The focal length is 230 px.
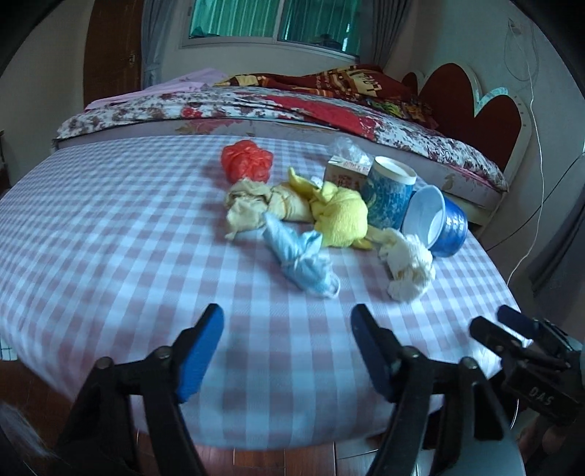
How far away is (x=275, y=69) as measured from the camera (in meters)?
1.421

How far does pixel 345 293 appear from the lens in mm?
186

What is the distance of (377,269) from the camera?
0.695 ft

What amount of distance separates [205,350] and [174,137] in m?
0.523

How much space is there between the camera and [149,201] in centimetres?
24.7

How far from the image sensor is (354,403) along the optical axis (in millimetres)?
117

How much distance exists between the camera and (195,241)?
0.683 ft

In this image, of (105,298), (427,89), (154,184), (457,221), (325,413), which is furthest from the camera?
(427,89)

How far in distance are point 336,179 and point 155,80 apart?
203.0 centimetres

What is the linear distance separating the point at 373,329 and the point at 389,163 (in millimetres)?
199

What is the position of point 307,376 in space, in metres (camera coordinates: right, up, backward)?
(0.014, -0.083, -0.130)

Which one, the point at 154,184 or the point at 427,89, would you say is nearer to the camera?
the point at 154,184

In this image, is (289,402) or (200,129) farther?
(200,129)

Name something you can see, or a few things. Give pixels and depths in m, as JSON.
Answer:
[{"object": "small carton", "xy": [346, 174], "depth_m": 0.278}, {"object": "yellow rag", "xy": [340, 216], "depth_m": 0.208}, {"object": "white tissue wad", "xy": [410, 264], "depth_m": 0.173}, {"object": "light blue face mask", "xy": [300, 256], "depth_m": 0.174}, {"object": "red plastic bag", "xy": [247, 165], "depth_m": 0.265}, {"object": "upright blue cup", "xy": [389, 194], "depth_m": 0.210}]

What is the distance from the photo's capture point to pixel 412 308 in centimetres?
17.9

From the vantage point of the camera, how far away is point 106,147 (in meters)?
0.386

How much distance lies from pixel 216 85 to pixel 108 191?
1117 mm

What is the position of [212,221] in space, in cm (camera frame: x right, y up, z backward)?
(-8.0, 3.1, -23.3)
